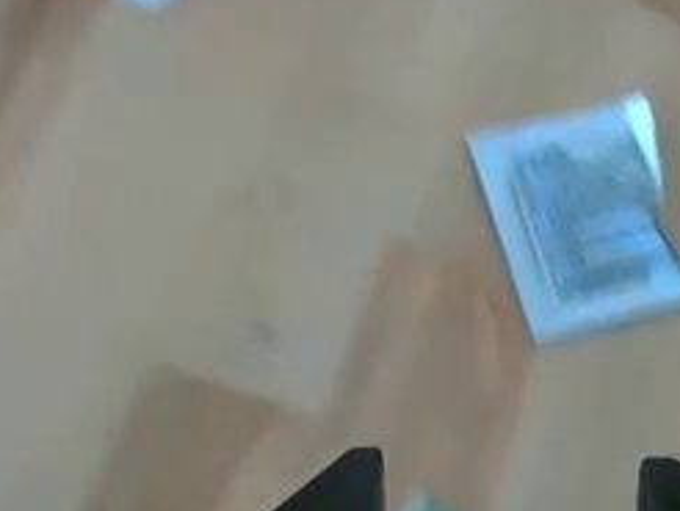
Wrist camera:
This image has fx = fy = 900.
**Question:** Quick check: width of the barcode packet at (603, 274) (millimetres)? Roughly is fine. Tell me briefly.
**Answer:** It measures about 45 mm.

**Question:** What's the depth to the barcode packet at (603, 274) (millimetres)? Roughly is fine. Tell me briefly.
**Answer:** I'd say 226 mm.

